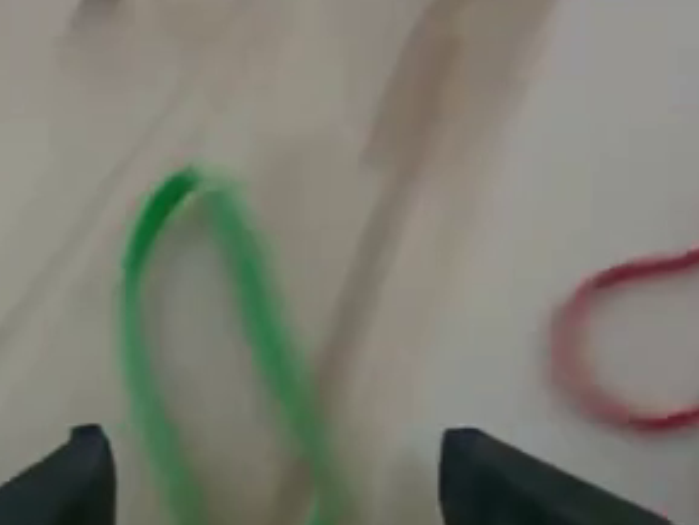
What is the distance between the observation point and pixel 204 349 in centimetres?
13.2

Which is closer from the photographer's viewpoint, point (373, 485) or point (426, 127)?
point (373, 485)

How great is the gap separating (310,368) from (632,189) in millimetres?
64

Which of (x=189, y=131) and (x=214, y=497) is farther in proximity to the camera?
(x=189, y=131)

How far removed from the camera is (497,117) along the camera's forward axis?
0.15 metres

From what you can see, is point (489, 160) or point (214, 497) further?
point (489, 160)

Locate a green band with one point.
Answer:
(228,402)

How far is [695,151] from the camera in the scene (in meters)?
0.15

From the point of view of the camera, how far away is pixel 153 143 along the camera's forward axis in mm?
145

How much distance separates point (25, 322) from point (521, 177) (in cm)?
9.1

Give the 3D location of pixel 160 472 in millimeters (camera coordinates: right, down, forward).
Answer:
(-31, 35, 124)

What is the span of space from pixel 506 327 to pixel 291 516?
0.155ft

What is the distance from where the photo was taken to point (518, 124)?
15.0cm

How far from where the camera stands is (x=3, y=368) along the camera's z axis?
0.423 feet

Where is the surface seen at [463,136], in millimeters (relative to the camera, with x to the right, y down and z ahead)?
(19, -22, 148)

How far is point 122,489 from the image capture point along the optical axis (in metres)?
0.12

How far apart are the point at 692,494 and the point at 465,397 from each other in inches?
1.44

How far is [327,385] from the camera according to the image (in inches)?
5.16
